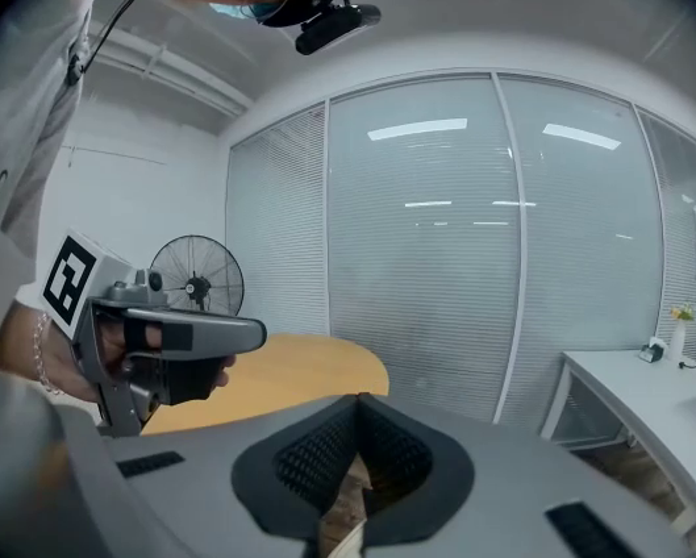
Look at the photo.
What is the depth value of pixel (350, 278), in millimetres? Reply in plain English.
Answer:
Along the camera's viewing axis, pixel (350, 278) is 1204 mm out.
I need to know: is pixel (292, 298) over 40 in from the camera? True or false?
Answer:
True
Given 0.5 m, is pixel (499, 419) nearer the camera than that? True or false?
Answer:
False
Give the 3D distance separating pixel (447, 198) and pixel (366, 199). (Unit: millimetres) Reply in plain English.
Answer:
The real-world distance between pixel (447, 198) and pixel (366, 199) is approximately 452 mm.
